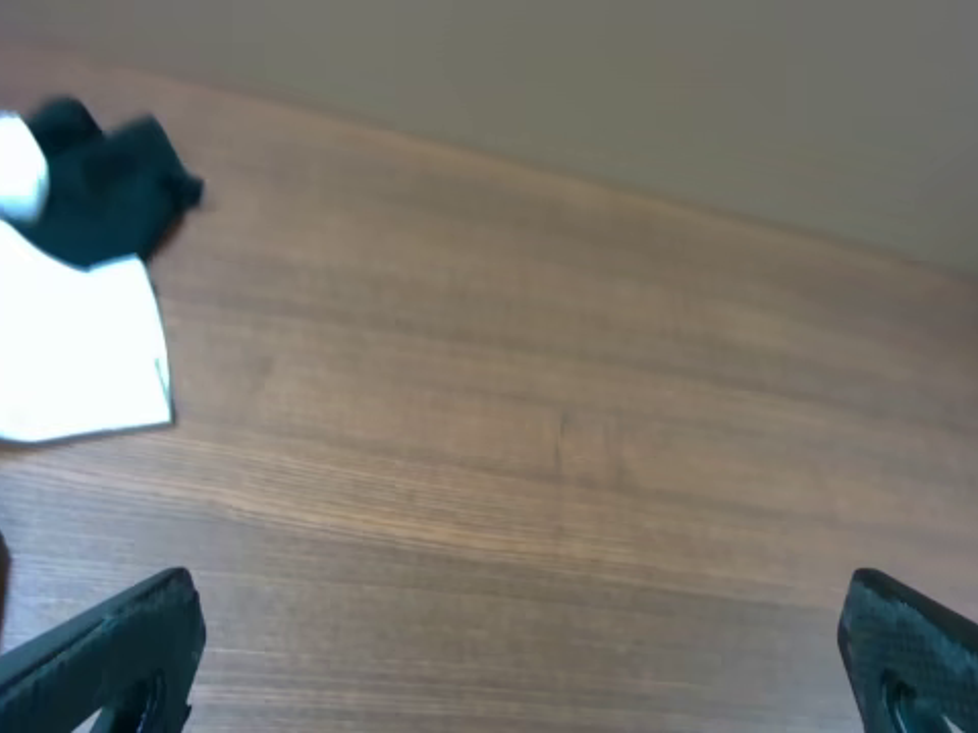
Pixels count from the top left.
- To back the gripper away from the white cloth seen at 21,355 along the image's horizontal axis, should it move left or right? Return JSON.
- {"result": "right"}
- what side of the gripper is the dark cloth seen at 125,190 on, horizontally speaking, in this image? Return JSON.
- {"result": "left"}
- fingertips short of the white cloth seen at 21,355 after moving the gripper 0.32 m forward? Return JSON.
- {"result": false}
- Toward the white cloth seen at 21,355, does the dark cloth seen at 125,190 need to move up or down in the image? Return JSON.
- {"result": "down"}
